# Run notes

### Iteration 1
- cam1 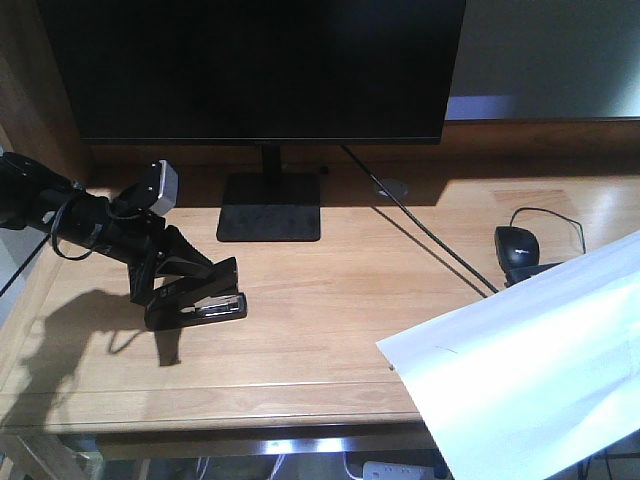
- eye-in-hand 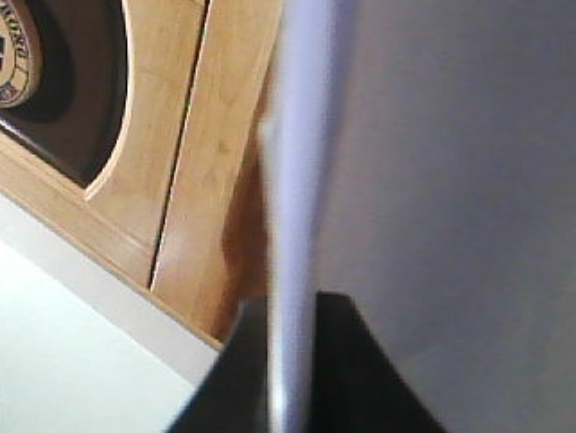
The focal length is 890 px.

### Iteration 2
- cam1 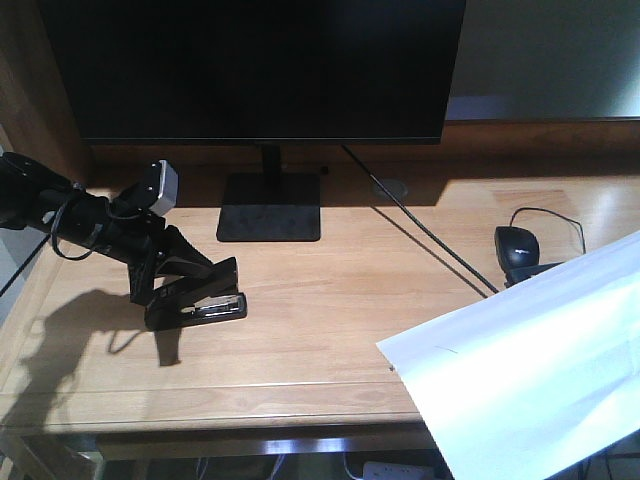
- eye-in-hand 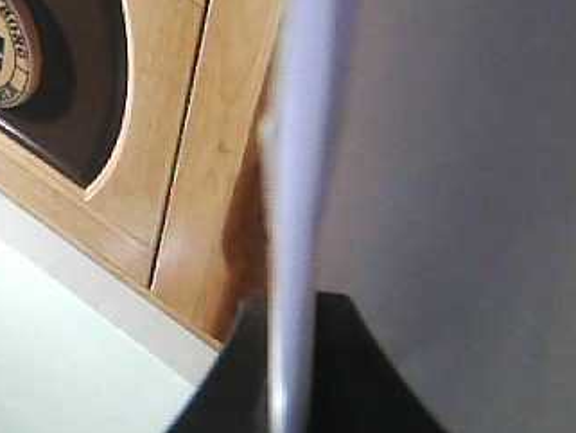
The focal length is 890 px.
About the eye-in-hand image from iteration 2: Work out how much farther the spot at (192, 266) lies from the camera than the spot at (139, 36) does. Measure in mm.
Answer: 169 mm
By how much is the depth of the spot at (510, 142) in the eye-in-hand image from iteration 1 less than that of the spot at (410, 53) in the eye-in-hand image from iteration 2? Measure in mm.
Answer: 49 mm
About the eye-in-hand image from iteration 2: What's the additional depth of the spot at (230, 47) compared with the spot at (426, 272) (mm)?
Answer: 502 mm
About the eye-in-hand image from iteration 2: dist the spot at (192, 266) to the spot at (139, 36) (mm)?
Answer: 271 mm
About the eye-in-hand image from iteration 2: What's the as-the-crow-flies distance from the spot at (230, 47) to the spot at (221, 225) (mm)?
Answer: 210 mm
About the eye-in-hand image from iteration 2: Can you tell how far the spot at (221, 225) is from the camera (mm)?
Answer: 864 mm
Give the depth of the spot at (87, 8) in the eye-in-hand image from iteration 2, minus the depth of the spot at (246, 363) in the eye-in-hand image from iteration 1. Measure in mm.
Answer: 676 mm
